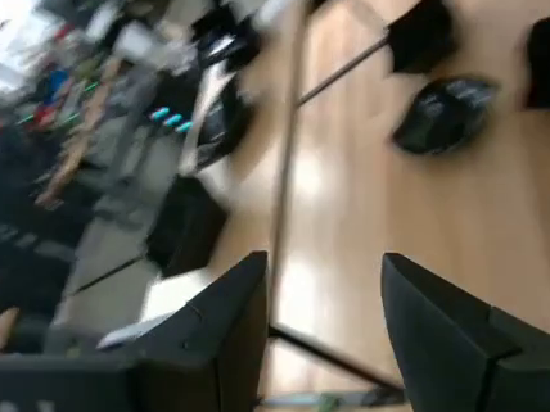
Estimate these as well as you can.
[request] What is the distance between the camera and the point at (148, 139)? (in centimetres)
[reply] The camera is 392.4 cm from the point at (148, 139).
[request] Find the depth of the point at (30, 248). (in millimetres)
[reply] 3629 mm from the camera.
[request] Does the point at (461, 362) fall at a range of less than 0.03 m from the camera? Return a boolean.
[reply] false
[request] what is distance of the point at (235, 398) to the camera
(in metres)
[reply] It's 0.071 m away.
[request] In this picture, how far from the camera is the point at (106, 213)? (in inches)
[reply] 153.3 in.
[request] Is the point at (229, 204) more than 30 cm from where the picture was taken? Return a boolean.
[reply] true
